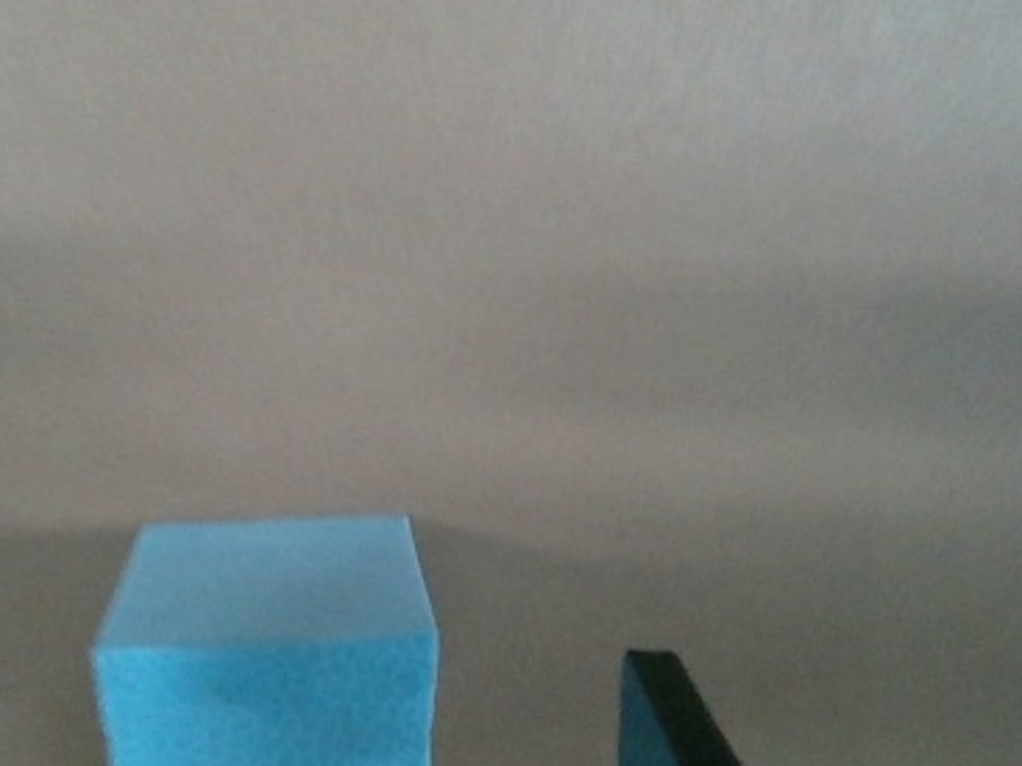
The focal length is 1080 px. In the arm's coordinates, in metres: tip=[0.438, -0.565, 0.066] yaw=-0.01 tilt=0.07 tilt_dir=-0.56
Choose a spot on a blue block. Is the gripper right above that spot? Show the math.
Blue block: pixel (268, 736)
Where the gripper would land: (305, 669)
Gap right in the image ≈ -0.007 m
Gap up in the image ≈ -0.012 m
Image right, in the arm's axes = (cos(yaw), sin(yaw)) = (cos(-0.01), sin(-0.01)) = (1.000, -0.010)
Image up, in the arm's axes = (-sin(yaw), cos(yaw)) = (0.010, 1.000)
Move = gap right × image right + gap up × image up = -0.007 × (1.000, -0.010) + (-0.012) × (0.010, 1.000) = (-0.007, -0.012) m
Goal = tip + move = (0.438, -0.565) + (-0.007, -0.012) = (0.431, -0.577) m
Length of the move = √((-0.007)² + (-0.012)²) = 0.014 m
Lined up (within 0.02 m)? 0.014 < 0.02, so yes
